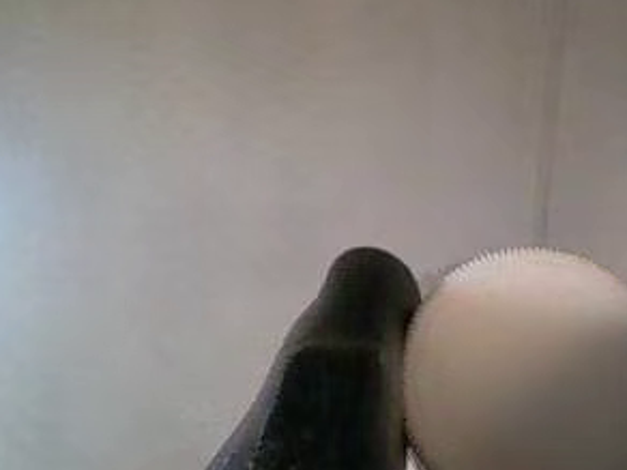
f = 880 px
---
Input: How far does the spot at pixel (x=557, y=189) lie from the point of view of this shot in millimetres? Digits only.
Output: 633
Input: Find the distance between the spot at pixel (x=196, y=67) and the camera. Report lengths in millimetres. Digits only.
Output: 707
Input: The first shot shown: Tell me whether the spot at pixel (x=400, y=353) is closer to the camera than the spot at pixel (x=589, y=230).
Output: Yes
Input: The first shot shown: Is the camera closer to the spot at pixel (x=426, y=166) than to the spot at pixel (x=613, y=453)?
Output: No
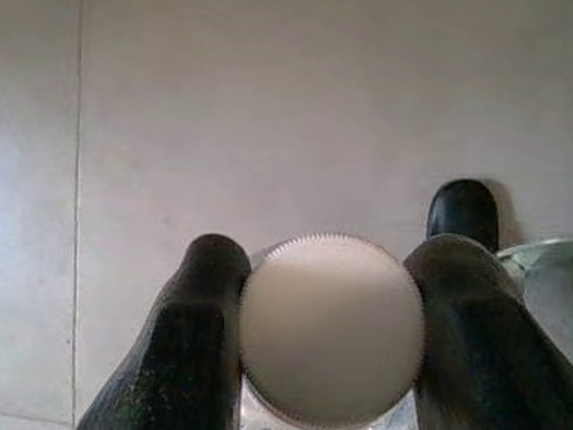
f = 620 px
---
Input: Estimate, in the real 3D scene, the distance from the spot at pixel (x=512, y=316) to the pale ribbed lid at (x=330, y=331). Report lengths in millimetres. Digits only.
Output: 24
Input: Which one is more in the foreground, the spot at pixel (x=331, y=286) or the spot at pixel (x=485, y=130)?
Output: spot at pixel (x=331, y=286)
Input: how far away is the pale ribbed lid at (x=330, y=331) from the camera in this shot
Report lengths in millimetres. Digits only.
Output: 84
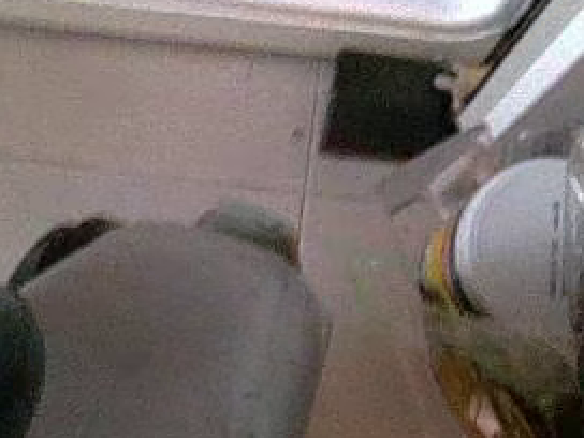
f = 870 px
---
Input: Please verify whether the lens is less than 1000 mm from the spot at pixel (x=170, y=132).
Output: Yes
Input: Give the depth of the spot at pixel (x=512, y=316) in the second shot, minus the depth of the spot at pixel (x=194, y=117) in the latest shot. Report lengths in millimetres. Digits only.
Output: -507
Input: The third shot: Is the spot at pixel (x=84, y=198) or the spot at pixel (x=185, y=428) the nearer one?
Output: spot at pixel (x=185, y=428)
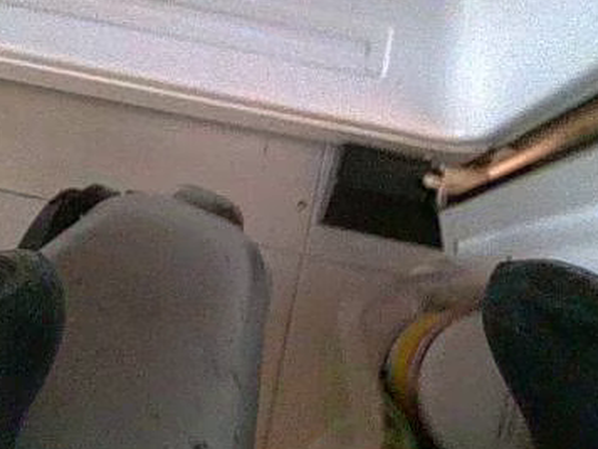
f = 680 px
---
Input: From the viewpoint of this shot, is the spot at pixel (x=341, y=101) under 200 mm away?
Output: No
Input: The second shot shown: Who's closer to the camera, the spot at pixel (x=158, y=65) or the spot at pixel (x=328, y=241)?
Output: spot at pixel (x=328, y=241)
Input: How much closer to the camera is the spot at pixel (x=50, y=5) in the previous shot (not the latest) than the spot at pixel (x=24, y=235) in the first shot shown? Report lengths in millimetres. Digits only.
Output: 231
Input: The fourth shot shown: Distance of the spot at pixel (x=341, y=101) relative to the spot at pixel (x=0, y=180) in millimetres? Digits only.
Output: 281
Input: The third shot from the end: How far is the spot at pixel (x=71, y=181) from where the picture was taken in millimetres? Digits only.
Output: 709
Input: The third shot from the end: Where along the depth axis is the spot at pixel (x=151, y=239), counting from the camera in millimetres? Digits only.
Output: 700
